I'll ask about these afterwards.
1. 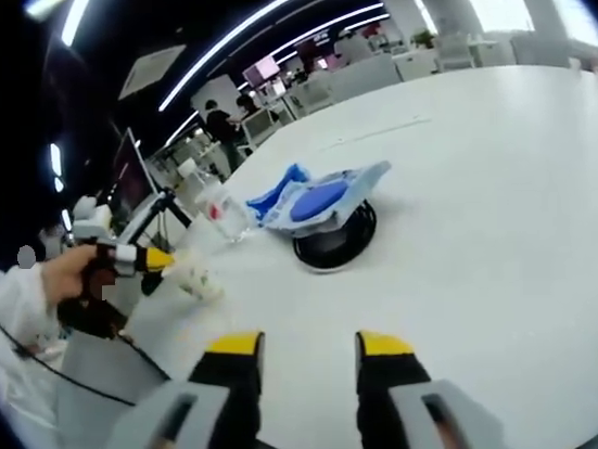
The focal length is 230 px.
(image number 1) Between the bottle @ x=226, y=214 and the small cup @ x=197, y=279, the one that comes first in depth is the small cup.
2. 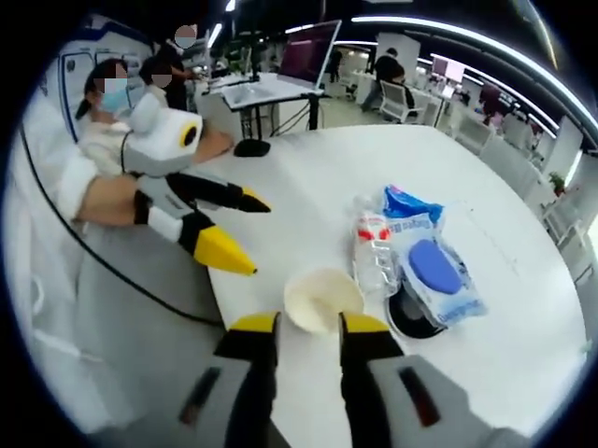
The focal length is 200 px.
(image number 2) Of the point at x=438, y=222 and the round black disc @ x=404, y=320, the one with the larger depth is the point at x=438, y=222.
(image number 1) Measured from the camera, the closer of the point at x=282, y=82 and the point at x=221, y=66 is the point at x=282, y=82.
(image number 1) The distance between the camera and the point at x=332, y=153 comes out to 512mm.
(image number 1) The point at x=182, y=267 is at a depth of 281mm.
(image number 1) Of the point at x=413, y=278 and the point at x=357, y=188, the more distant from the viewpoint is the point at x=357, y=188.
